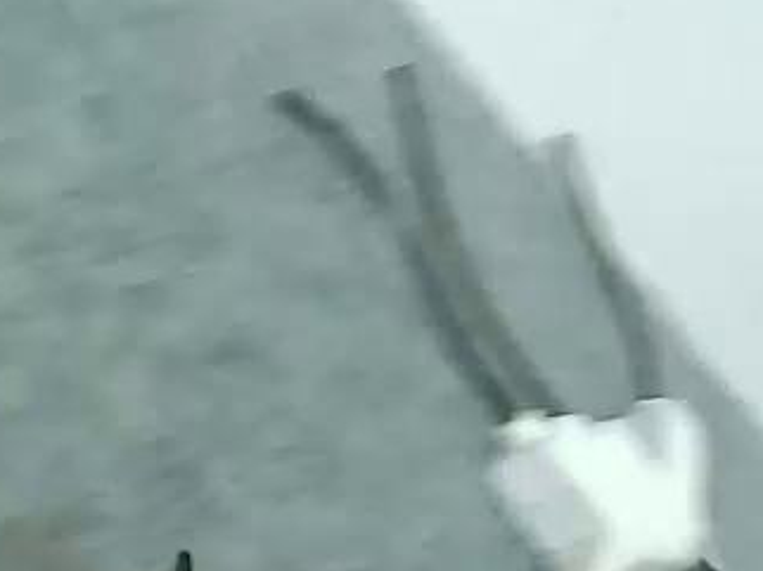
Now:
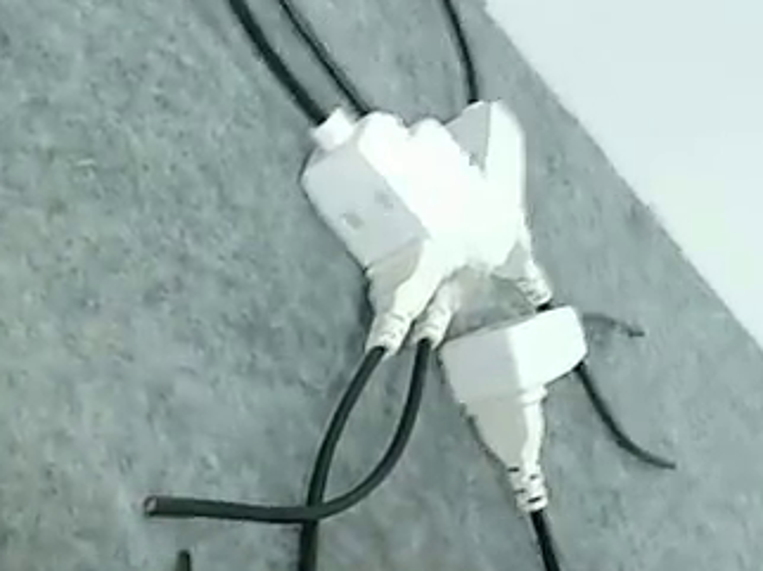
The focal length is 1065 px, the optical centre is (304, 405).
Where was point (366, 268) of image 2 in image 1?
[544, 559]
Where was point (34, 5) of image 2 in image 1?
[276, 326]
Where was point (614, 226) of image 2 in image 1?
out of view
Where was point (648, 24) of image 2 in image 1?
out of view
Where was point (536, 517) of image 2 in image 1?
out of view
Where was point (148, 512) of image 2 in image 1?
out of view
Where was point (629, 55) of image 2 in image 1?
out of view
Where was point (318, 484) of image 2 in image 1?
out of view
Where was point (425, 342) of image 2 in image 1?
out of view
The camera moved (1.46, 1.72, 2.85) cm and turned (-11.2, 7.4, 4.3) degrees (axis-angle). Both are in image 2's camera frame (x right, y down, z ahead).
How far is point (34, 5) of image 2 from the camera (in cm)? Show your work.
Same point in image 1: (276, 326)
Lens distortion: small
With the camera's turn undone = (276, 326) rotated by (11.2, -7.4, -4.3) degrees = (119, 116)
Shift in y = 116 - 5 = 111 px
Pixels from centre = 116 - 405 = -289 px
Depth = (focal length × move down - pixels from centre × move ahead) / shift = (1065 × 1.72 - (-289) × 2.85) / 111 = (1831.8 - (-823.65)) / 111 = 2655.45 / 111 = 23.9 cm
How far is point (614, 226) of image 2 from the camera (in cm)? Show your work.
Same point in image 1: out of view, so can't triangulate
Depth by eye ≈ 50.3 cm
